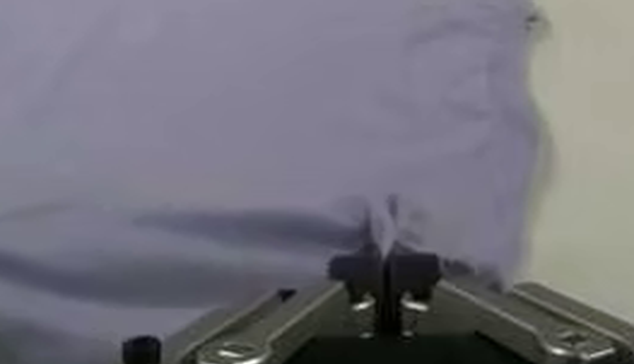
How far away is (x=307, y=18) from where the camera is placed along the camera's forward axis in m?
0.470

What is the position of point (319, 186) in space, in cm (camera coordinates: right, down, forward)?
(0.2, 0.2, 34.8)

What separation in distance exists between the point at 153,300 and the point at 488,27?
0.262m

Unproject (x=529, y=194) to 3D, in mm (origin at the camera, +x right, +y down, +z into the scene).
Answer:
(98, 5, 362)

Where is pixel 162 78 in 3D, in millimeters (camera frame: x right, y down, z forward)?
(-79, -54, 424)

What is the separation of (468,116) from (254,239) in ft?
0.448

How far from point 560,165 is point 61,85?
256 millimetres

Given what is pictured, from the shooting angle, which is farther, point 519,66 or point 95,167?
point 519,66

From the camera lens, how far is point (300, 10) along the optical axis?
476mm

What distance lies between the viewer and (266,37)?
1.489ft

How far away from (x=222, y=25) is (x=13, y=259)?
211 millimetres

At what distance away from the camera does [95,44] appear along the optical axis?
1.488ft

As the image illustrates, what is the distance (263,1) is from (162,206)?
0.197 m

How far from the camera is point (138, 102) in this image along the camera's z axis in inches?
16.10

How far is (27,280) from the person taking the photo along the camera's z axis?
0.299 m

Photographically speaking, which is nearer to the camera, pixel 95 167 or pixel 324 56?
pixel 95 167

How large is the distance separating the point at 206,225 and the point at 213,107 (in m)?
0.099

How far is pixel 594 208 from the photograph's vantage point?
1.169ft

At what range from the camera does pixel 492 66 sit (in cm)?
42.7

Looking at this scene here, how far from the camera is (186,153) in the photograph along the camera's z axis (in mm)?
372
